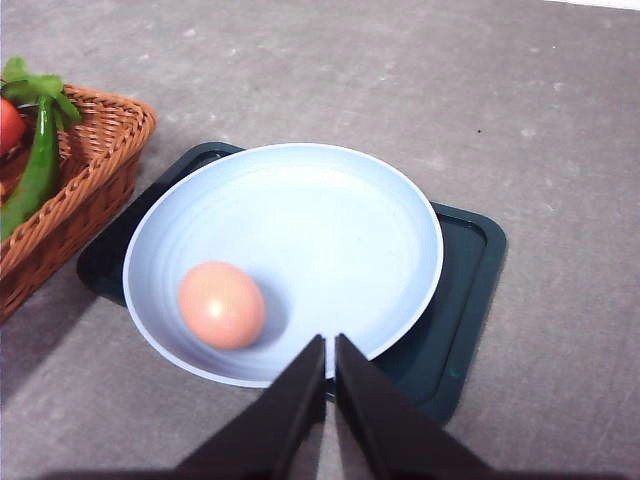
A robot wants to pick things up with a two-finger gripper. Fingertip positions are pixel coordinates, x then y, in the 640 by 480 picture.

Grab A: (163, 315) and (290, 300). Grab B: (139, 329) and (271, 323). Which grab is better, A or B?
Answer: A

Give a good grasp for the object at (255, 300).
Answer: [[175, 323], [278, 305]]

